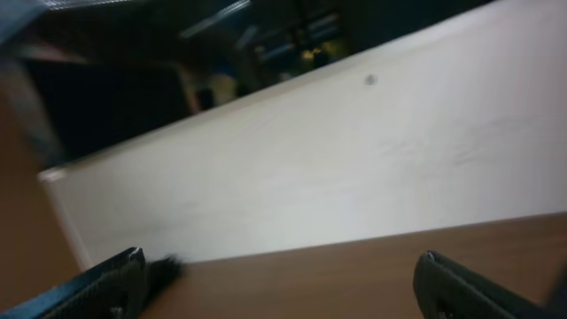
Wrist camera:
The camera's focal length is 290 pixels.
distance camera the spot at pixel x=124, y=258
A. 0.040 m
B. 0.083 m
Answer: B
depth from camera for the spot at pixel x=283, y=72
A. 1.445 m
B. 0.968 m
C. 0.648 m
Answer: C
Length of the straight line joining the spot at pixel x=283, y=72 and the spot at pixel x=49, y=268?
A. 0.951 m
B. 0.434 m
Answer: A
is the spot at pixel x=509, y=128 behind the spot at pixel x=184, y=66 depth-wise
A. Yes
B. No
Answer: B
